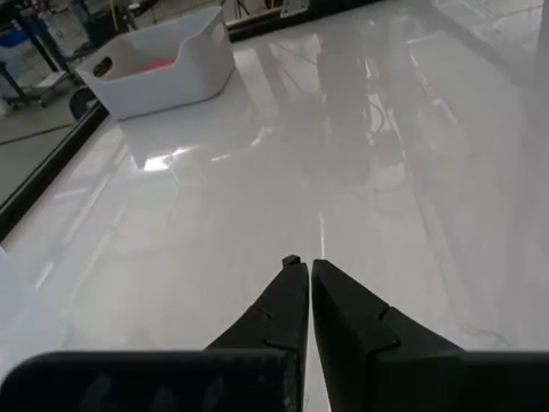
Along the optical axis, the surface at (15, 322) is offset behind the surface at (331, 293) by 19.4 cm.
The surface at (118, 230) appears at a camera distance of 33.0 cm.
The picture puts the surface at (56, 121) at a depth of 355.5 cm.
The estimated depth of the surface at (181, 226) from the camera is 30.7 cm.
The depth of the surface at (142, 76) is 48.6 cm.
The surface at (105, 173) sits 43.1 cm from the camera.
